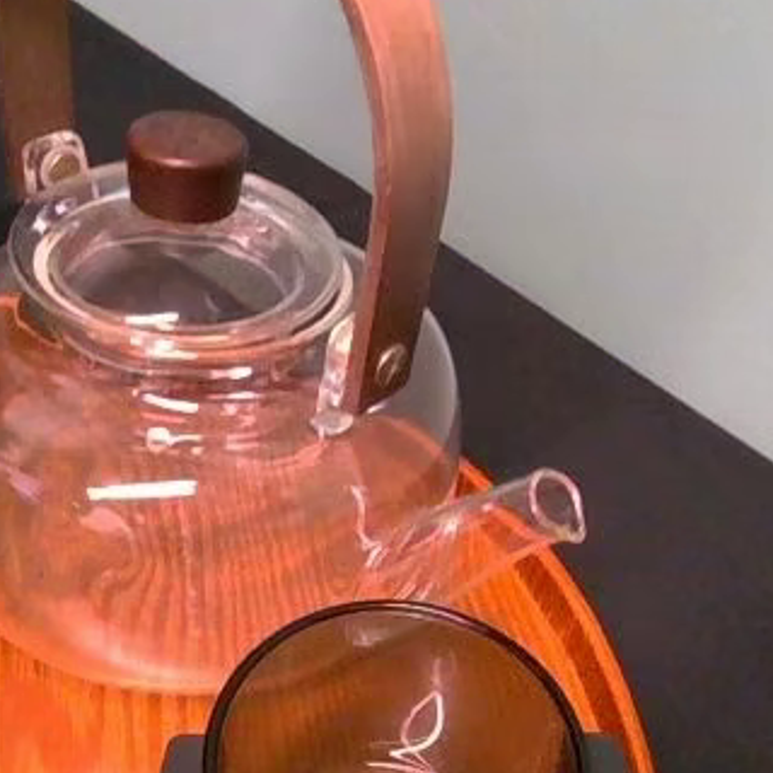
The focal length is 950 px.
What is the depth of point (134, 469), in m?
0.20
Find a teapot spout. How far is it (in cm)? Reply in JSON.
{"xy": [457, 544], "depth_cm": 20.8}
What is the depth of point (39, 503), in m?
0.21
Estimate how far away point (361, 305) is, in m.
0.19
